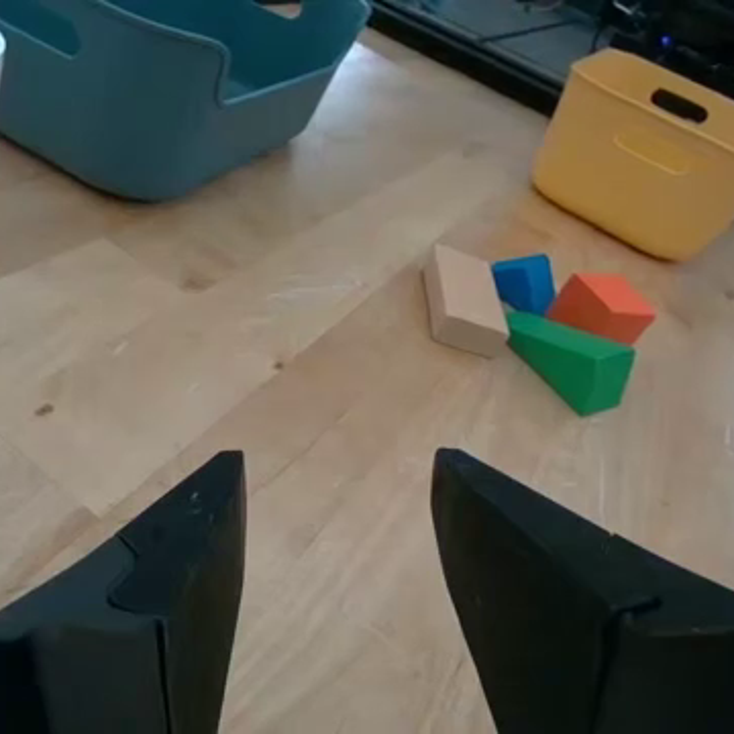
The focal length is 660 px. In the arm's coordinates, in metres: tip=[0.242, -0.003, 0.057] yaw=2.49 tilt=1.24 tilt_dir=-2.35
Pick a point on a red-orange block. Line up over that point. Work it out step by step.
Red-orange block: at (600, 304)
Where the gripper would land: (219, 666)
Error right in the image ~ 0.153 m
Error up in the image ~ 0.170 m
Image right, in the arm's axes = (cos(yaw), sin(yaw)) = (cos(2.49), sin(2.49)) = (-0.795, 0.606)
Image up, in the arm's axes = (-sin(yaw), cos(yaw)) = (-0.606, -0.795)
Move = error right * image right + error up * image up = 0.153 * (-0.795, 0.606) + 0.170 * (-0.606, -0.795) = (-0.225, -0.042) m
Target = tip + move = (0.242, -0.003) + (-0.225, -0.042) = (0.017, -0.045) m
Length of the move = sqrt((-0.225)**2 + (-0.042)**2) = 0.229 m
Lined up already (within 0.02 m)? 0.229 >= 0.02, so no
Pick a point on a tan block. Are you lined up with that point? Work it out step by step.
Tan block: at (467, 323)
Where the gripper would land: (219, 666)
Error right in the image ~ 0.092 m
Error up in the image ~ 0.150 m
Image right, in the arm's axes = (cos(yaw), sin(yaw)) = (cos(2.49), sin(2.49)) = (-0.795, 0.606)
Image up, in the arm's axes = (-sin(yaw), cos(yaw)) = (-0.606, -0.795)
Move = error right * image right + error up * image up = 0.092 * (-0.795, 0.606) + 0.150 * (-0.606, -0.795) = (-0.164, -0.063) m
Target = tip + move = (0.242, -0.003) + (-0.164, -0.063) = (0.078, -0.066) m
Length of the move = sqrt((-0.164)**2 + (-0.063)**2) = 0.176 m
Lined up (within 0.02 m)? 0.176 >= 0.02, so no
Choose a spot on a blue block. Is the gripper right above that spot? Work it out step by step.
Blue block: at (522, 276)
Where the gripper would land: (219, 666)
Error right in the image ~ 0.131 m
Error up in the image ~ 0.201 m
Image right, in the arm's axes = (cos(yaw), sin(yaw)) = (cos(2.49), sin(2.49)) = (-0.795, 0.606)
Image up, in the arm's axes = (-sin(yaw), cos(yaw)) = (-0.606, -0.795)
Move = error right * image right + error up * image up = 0.131 * (-0.795, 0.606) + 0.201 * (-0.606, -0.795) = (-0.226, -0.080) m
Target = tip + move = (0.242, -0.003) + (-0.226, -0.080) = (0.016, -0.083) m
Length of the move = sqrt((-0.226)**2 + (-0.080)**2) = 0.240 m
Lined up (within 0.02 m)? 0.240 >= 0.02, so no
